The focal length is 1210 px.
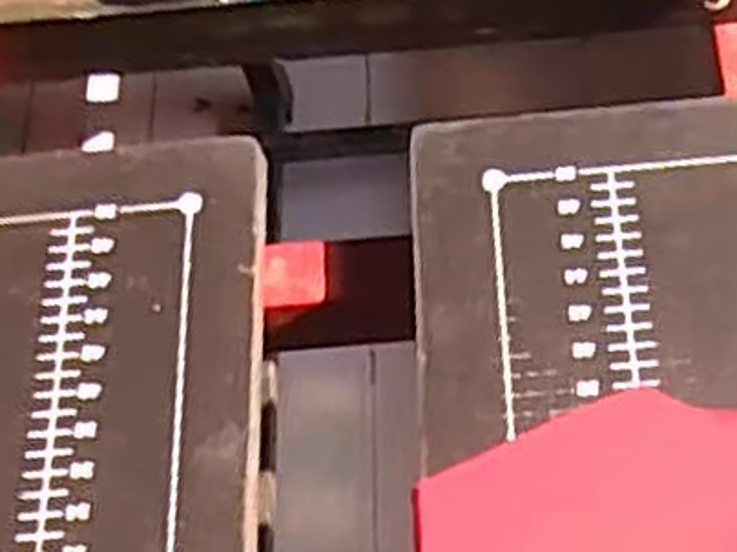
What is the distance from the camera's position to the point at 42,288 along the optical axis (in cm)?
63.5

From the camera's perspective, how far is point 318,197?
5.598ft

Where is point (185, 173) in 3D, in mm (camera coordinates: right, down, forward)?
(-93, -52, 652)

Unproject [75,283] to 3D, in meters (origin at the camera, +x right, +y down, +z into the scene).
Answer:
(-0.145, 0.005, 0.637)

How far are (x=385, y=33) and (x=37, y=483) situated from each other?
11.75 inches

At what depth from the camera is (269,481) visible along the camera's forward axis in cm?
146.8

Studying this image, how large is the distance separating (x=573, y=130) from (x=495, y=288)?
3.92 inches

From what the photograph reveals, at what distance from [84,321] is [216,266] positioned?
6.9cm

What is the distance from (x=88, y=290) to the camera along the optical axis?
0.634 meters

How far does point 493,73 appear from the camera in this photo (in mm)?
1754

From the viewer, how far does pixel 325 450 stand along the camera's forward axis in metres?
1.490

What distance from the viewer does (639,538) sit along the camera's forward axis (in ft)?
1.722

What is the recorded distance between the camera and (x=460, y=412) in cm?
56.5

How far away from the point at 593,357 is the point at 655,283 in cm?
5.1

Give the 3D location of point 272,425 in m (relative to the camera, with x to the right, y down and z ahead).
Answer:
(-0.113, 0.183, 1.495)

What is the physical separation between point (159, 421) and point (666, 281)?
25.2 centimetres

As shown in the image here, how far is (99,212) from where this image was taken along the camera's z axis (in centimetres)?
65.4

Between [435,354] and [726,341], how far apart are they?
139 millimetres
